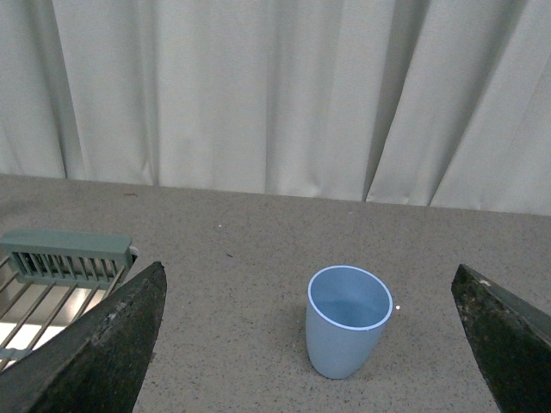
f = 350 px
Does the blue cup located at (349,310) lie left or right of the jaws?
My answer: right.
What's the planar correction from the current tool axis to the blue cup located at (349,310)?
Go 73 mm to the right and 214 mm down.
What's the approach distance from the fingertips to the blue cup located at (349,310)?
It's 196 mm.
